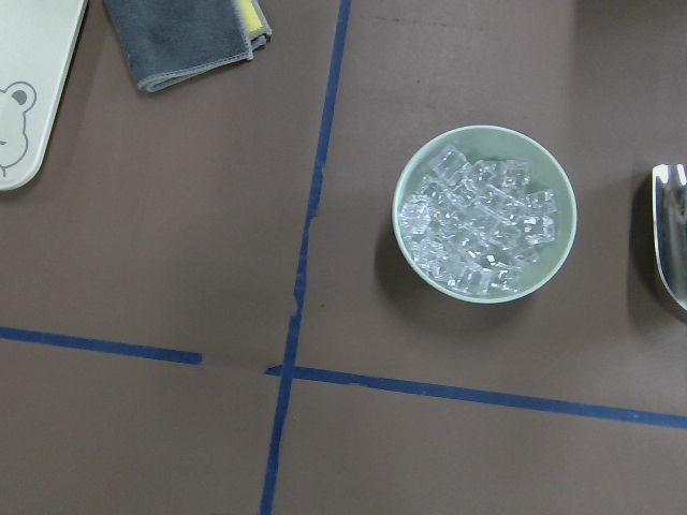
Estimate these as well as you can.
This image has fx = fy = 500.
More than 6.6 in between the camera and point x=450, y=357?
yes
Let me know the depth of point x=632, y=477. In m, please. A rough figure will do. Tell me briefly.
Point x=632, y=477 has a depth from the camera of 0.39 m.
